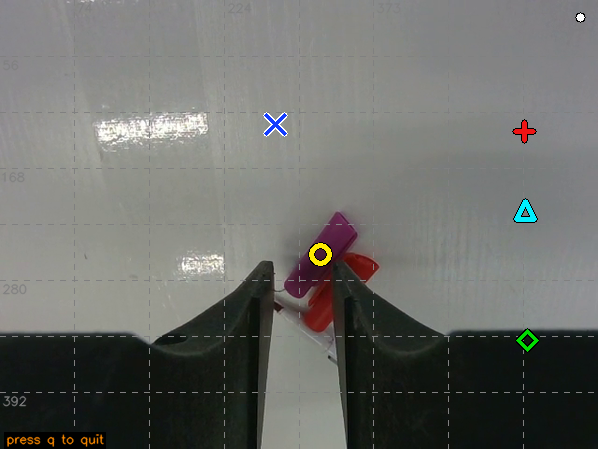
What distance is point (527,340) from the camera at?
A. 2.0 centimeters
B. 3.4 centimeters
B.

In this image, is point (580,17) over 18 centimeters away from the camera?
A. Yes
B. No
B.

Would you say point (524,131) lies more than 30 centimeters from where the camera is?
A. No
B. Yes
A.

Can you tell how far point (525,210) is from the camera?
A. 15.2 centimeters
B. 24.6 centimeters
A.

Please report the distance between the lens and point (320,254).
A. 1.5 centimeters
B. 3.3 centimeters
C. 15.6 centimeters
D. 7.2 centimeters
C.

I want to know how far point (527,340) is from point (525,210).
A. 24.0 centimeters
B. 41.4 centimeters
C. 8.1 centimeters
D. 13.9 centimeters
D.

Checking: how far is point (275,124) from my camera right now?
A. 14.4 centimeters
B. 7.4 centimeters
A.

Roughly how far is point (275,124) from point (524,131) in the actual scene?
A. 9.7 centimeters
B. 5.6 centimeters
A.

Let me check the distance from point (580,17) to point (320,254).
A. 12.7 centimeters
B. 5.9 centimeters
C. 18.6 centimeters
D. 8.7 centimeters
A.

